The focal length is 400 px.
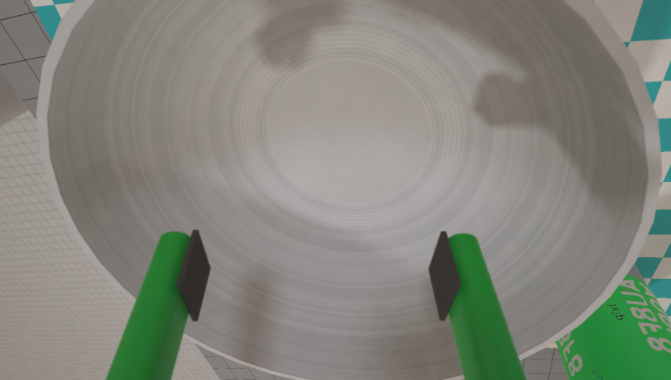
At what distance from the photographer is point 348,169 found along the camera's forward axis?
0.195 m

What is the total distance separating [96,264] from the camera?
15.4 cm

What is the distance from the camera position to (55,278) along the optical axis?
186.2cm

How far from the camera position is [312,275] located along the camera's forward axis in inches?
8.38

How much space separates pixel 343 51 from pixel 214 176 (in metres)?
0.085

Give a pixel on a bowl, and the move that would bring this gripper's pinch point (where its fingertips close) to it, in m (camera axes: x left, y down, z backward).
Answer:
(353, 165), offset (-0.014, -0.032, -0.062)

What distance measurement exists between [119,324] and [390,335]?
2.253m

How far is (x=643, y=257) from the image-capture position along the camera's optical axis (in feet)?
0.689

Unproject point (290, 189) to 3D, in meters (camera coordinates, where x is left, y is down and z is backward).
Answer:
(0.023, 0.000, -0.206)

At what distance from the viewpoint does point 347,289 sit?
211 mm

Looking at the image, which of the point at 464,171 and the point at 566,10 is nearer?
the point at 566,10

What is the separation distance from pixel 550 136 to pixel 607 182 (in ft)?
0.083

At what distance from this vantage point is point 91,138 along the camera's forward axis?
138mm

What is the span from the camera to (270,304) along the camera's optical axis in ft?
0.671

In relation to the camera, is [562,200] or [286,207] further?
[286,207]

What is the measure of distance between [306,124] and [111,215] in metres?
0.090

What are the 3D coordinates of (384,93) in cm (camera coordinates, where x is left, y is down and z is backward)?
(-2.1, -4.1, -16.9)

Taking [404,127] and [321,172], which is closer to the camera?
[404,127]
